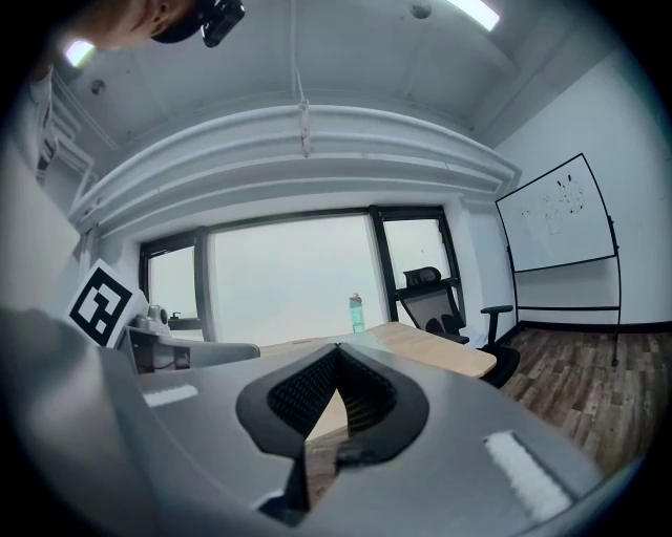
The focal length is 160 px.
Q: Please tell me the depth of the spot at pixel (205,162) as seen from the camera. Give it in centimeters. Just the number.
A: 75.0
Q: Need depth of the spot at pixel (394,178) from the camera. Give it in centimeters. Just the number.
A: 126.0
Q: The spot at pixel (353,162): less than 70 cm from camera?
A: no
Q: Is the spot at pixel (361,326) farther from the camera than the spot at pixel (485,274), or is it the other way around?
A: spot at pixel (485,274)
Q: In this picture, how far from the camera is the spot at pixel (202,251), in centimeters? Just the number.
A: 116.9
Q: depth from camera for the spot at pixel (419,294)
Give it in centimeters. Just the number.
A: 114.1
